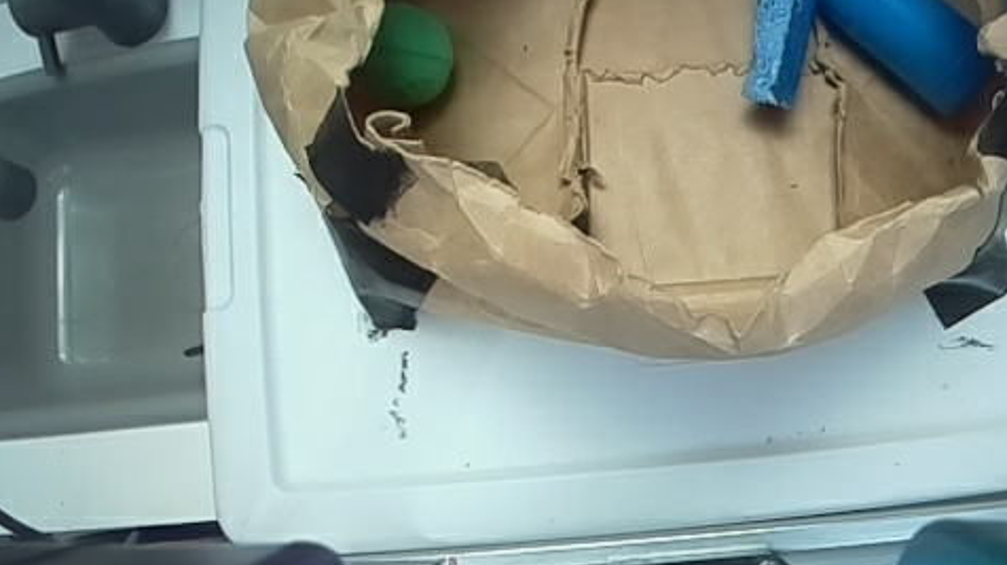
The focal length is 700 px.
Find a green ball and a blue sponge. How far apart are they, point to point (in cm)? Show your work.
Green ball: at (411, 56), depth: about 26.5 cm
Blue sponge: at (781, 7), depth: about 25.7 cm
Difference in the image plane: about 14.1 cm
Depth difference = 26.5 - 25.7 = 0.8 cm
Distance = sqrt(difference in the image plane^2 + depth difference^2) = sqrt(14.1^2 + 0.8^2) = 14.1 cm
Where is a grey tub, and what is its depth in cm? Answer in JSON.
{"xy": [68, 246], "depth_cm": 36.0}
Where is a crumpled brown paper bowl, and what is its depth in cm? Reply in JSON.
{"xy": [661, 307], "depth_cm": 15.9}
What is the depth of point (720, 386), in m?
0.283
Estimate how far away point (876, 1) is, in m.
0.264
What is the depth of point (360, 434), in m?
0.286
